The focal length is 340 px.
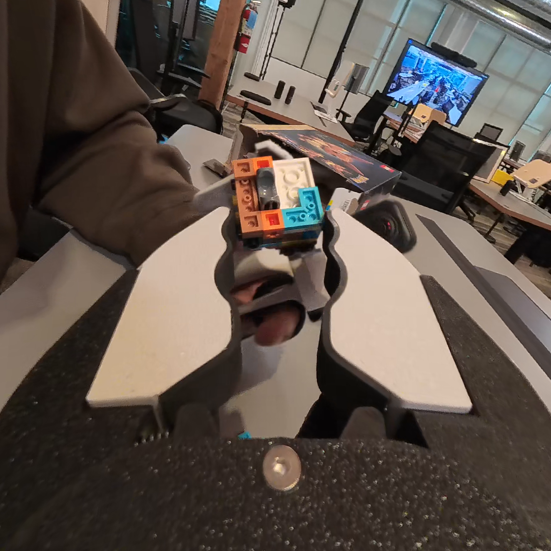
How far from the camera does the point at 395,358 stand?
0.073 metres

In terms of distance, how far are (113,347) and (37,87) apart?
298mm

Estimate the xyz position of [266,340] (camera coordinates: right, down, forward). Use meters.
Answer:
(-0.005, 0.036, 0.199)

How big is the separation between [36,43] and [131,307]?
0.286 m

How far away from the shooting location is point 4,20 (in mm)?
207

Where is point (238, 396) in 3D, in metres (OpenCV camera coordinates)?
(-0.026, 0.086, 0.258)

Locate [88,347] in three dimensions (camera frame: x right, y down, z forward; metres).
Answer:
(-0.040, 0.015, 0.075)

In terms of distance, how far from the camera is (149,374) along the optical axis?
7.0 cm

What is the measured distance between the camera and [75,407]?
0.214 ft

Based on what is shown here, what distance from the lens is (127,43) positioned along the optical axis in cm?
355.2

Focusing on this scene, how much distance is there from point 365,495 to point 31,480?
5.0 centimetres

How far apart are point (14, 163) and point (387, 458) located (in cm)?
35.6

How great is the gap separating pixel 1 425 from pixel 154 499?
33 millimetres

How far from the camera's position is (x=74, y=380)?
6.9cm

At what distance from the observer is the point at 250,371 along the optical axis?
279mm

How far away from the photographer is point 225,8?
7.690 feet

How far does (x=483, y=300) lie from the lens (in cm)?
52.4
